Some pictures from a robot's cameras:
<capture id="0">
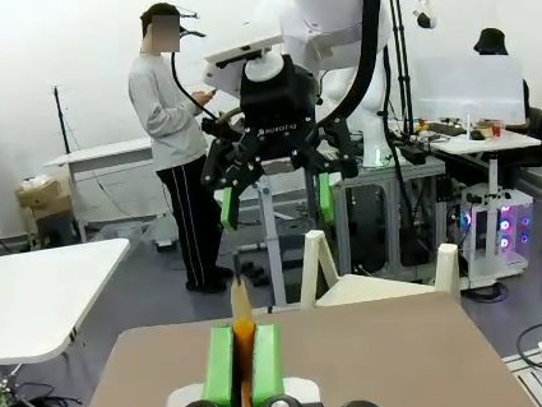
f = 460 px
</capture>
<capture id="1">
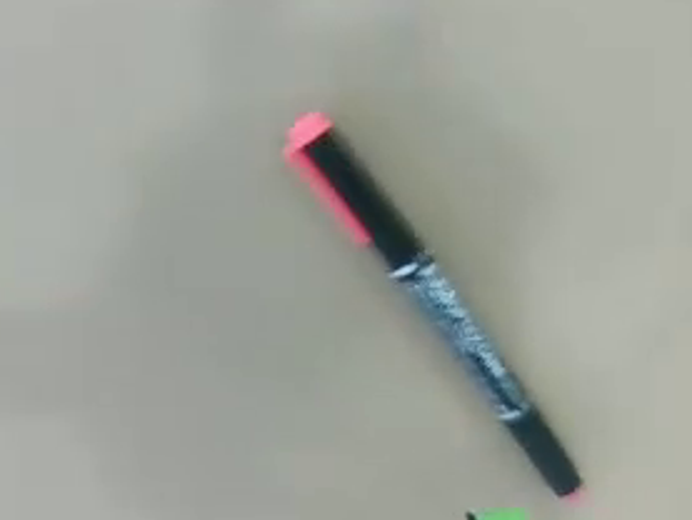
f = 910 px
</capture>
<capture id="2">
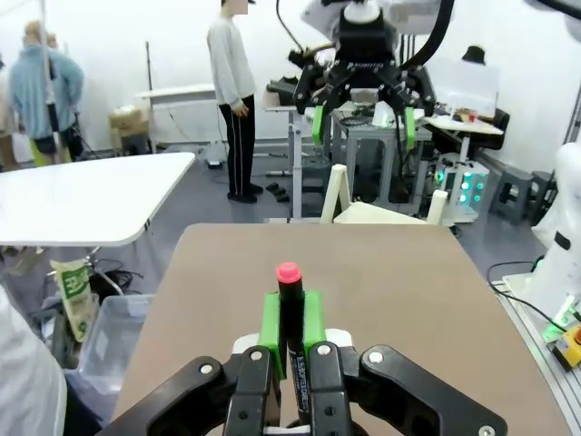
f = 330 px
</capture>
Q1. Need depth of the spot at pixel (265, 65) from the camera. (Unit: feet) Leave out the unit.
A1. 10.5

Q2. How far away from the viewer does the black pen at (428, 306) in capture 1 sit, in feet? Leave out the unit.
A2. 0.8

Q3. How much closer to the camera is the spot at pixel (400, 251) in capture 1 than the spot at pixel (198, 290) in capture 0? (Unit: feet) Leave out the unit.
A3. 8.2

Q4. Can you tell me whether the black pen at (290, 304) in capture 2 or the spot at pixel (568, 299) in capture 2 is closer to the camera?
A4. black pen at (290, 304) in capture 2

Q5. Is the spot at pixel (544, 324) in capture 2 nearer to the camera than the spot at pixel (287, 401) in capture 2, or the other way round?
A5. spot at pixel (287, 401) in capture 2

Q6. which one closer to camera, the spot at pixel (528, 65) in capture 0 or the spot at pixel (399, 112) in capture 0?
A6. spot at pixel (399, 112) in capture 0

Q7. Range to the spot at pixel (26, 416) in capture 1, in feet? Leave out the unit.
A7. 0.9

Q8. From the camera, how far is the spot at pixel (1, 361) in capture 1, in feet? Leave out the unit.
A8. 0.8

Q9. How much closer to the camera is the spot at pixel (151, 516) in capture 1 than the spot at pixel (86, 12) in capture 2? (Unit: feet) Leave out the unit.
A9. 8.0

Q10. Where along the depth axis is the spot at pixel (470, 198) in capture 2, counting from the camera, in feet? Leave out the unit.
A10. 7.8

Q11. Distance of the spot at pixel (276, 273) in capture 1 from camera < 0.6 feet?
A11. No.

